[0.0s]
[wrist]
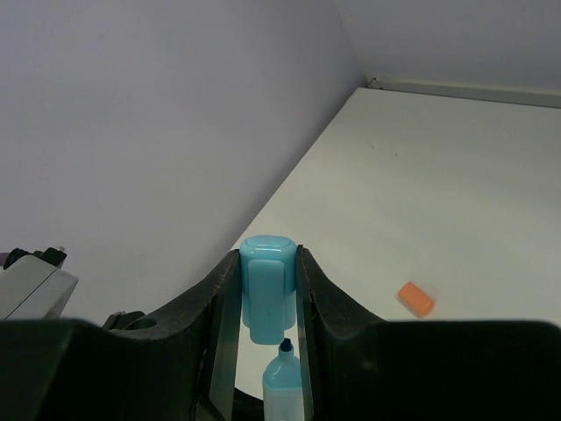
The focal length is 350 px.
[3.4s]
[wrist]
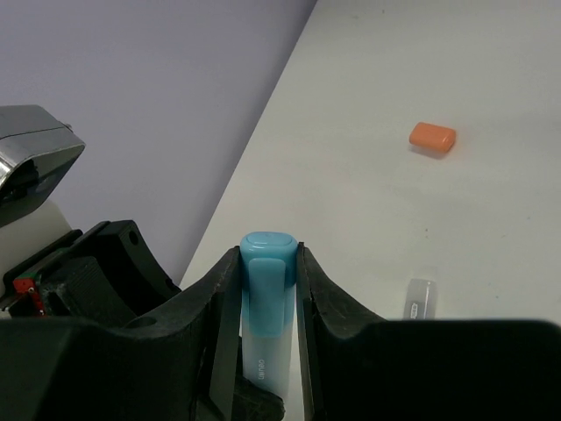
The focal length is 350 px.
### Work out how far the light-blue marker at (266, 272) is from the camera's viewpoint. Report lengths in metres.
Depth: 0.14 m.

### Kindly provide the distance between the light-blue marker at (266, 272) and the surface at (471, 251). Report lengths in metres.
It comes to 0.21 m.

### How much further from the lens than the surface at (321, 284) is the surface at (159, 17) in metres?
It's 0.40 m deeper.

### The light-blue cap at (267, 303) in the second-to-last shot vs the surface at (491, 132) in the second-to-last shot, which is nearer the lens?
The light-blue cap at (267, 303) in the second-to-last shot is in front.

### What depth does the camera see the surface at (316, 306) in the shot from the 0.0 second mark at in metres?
Close to 0.09 m.

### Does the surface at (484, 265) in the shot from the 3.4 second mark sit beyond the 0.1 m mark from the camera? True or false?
true

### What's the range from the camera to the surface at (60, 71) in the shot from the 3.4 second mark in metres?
That's 0.44 m.

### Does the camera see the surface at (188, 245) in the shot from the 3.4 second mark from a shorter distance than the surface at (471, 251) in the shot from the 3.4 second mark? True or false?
false

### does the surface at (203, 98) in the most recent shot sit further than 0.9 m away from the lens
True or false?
false

